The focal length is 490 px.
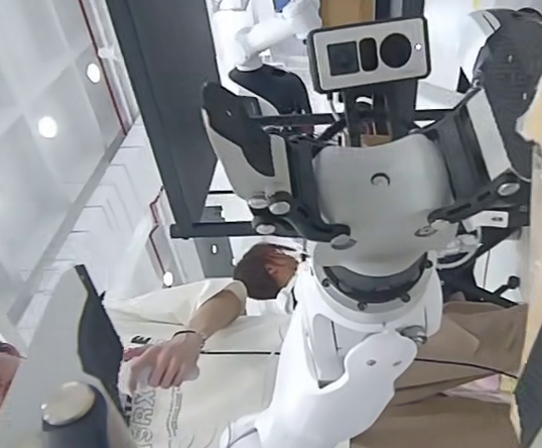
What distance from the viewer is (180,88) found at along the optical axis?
0.67 metres

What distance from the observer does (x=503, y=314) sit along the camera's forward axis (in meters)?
0.83

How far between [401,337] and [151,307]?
794 millimetres

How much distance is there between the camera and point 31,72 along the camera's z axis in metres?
4.51

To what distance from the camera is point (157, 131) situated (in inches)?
24.40

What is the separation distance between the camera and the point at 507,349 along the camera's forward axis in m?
0.80

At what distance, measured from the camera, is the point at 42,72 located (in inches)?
182.21

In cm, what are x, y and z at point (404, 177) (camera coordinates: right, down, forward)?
(5.6, -1.8, 20.5)

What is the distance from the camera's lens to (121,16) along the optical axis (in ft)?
1.78

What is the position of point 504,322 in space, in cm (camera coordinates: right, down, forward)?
(40.8, 18.3, 82.0)

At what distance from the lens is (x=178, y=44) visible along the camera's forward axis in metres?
0.67

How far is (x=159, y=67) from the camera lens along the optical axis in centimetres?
60.7

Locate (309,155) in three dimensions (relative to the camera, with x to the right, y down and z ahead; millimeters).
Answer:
(15, -27, 209)

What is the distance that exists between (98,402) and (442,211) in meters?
0.16
